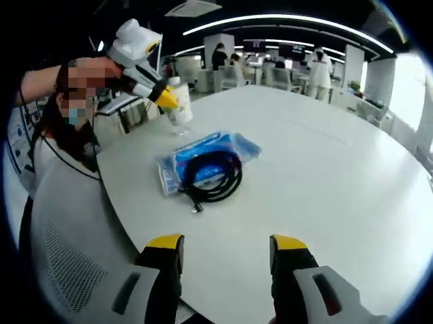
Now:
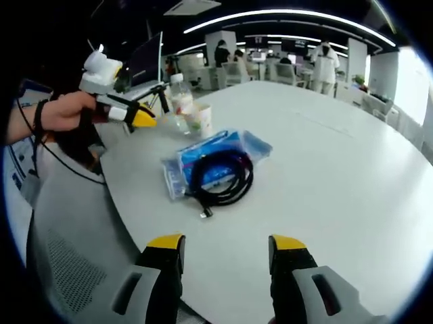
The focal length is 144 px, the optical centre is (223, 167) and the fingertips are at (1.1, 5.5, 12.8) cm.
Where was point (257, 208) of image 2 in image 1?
[245, 205]
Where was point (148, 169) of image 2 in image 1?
[143, 166]
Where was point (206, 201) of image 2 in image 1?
[197, 197]
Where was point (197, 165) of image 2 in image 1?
[190, 164]
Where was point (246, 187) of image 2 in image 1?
[235, 185]
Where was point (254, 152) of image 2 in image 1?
[244, 153]
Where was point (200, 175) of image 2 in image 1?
[192, 173]
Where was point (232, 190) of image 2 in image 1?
[221, 187]
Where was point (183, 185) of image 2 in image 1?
[176, 182]
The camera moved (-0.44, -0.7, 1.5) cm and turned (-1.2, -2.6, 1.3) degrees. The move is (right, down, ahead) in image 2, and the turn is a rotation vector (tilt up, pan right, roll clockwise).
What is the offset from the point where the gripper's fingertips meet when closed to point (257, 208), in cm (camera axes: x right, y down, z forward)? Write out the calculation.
Match in image 1: (245, 205)
Lens distortion: small
With the camera's turn undone = (245, 205) rotated by (1.2, 2.6, -1.3) degrees = (252, 202)
Parallax in y = 202 - 208 = -6 px, too small to triangulate
Estimated depth ~ 21.2 cm
Right of the camera ~ 5.3 cm
Down from the camera ~ 6.3 cm
Offset = (right, down, depth) - fingertips = (5.3, 6.3, 21.2) - (1.1, 5.5, 12.8) = (4.2, 0.8, 8.4) cm
Between the fingers? no
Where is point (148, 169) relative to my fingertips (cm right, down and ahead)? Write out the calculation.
Match in image 1: (143, 166)
Lens distortion: too large to triangulate
Estimated depth ~ 31.0 cm
Right of the camera ~ -17.8 cm
Down from the camera ~ 0.3 cm
Offset = (right, down, depth) - fingertips = (-17.8, 0.3, 31.0) - (1.1, 5.5, 12.8) = (-18.9, -5.2, 18.2) cm
Between the fingers? no
